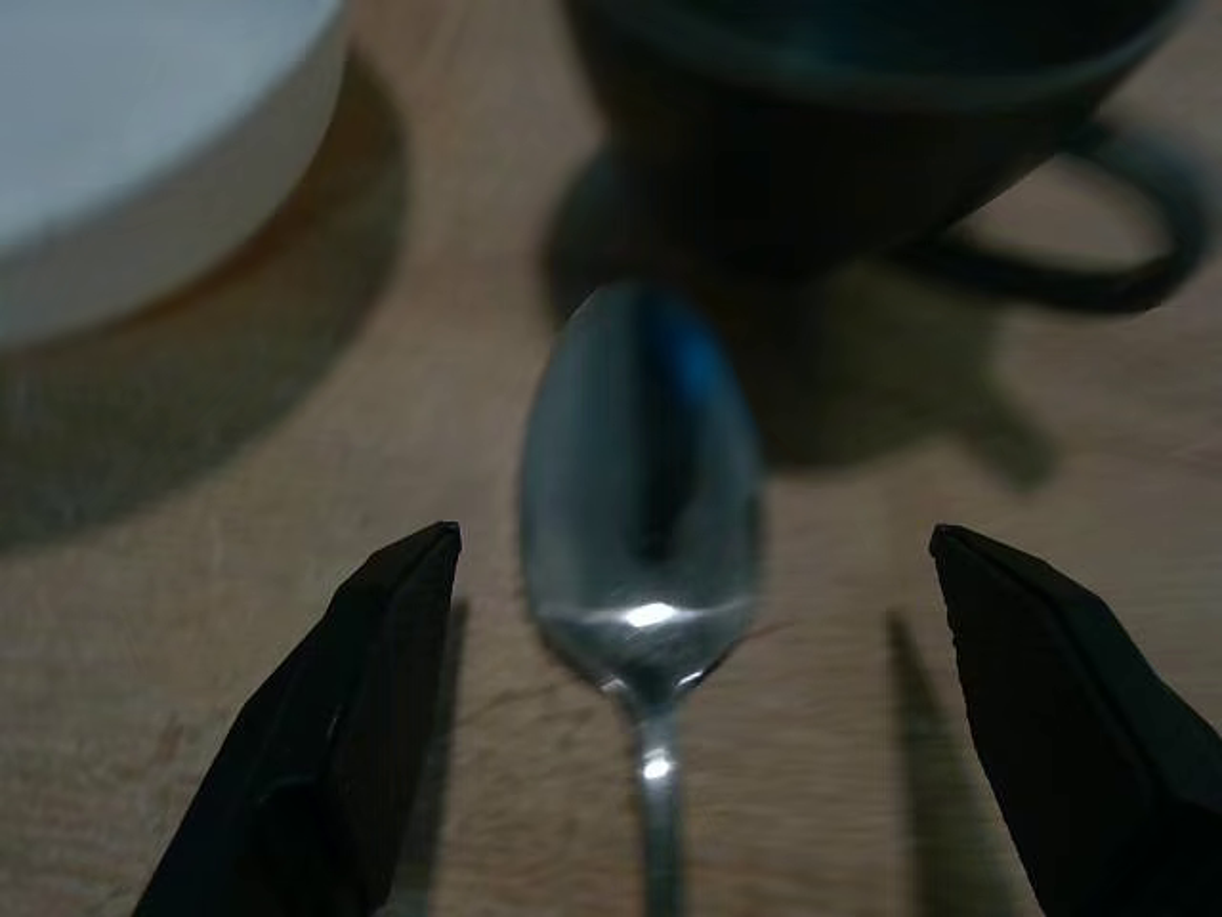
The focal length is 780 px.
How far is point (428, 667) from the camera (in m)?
0.091
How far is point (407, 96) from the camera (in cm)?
16.3
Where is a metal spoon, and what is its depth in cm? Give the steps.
Location: (648, 480)
Edge pixels: (525, 595), (754, 600)
Size in pixels = sqrt((754 - 525)**2 + (600 - 595)**2) = 229 px
True size ~ 3.3 cm
Depth = focal length * true size / size in pixels = 780 * 3.3 / 229 = 11.2 cm
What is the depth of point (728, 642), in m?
0.106
